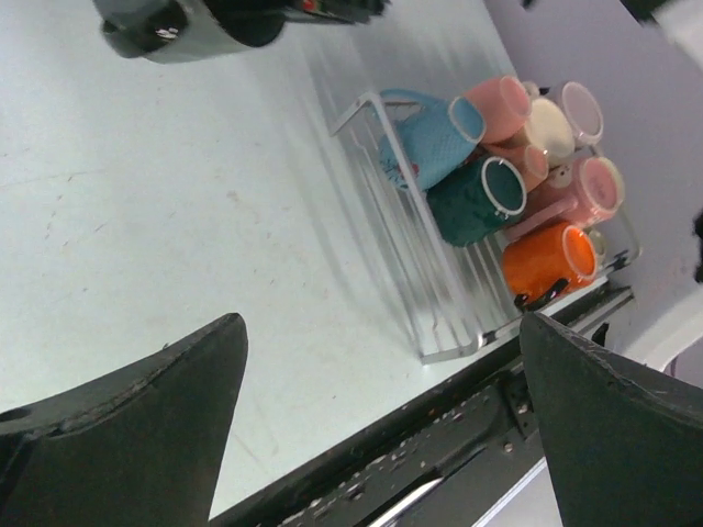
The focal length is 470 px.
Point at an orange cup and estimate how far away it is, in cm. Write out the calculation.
Position in the image: (550, 257)
Edge pixels: (505, 277), (593, 247)
Apparent span = sqrt((593 - 505)**2 + (277 - 247)**2) = 93 px
Real span ~ 11.2 cm
Distance from the camera = focal length * real span / apparent span = 470 * 11.2 / 93 = 56.6 cm
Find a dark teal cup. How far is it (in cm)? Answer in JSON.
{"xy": [476, 200], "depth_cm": 50.0}
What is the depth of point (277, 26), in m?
0.29
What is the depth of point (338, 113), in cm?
58.4
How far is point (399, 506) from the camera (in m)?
0.47
